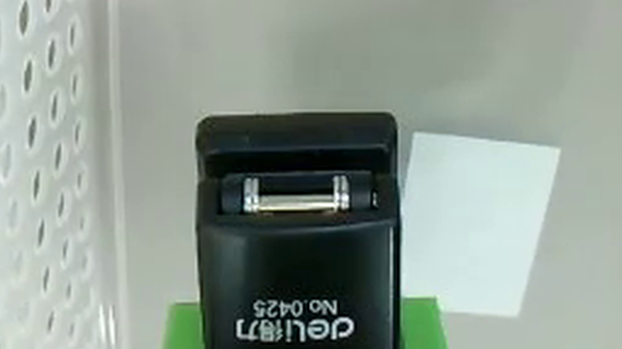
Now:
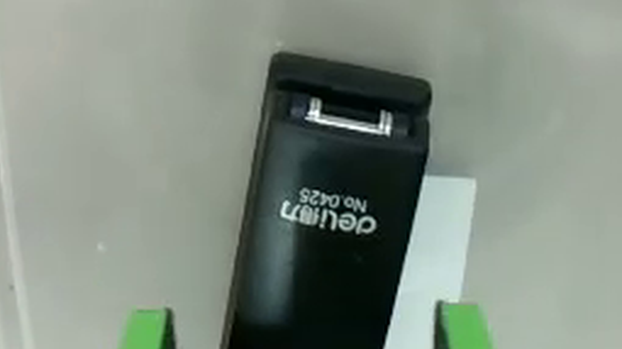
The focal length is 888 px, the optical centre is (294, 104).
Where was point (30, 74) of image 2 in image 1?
[151, 31]
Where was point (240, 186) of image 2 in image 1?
hidden
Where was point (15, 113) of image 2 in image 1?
[133, 67]
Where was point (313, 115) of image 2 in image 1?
moved
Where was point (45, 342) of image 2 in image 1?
[138, 284]
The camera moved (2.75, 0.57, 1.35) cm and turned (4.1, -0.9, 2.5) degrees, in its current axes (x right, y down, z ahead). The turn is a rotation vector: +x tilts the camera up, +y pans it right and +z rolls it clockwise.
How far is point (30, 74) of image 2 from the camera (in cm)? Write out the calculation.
Match in image 1: (151, 31)
Lens distortion: too large to triangulate
Depth ~ 18.5 cm
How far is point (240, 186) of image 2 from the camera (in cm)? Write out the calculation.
Match in image 1: hidden, so can't triangulate
Depth ~ 19.0 cm
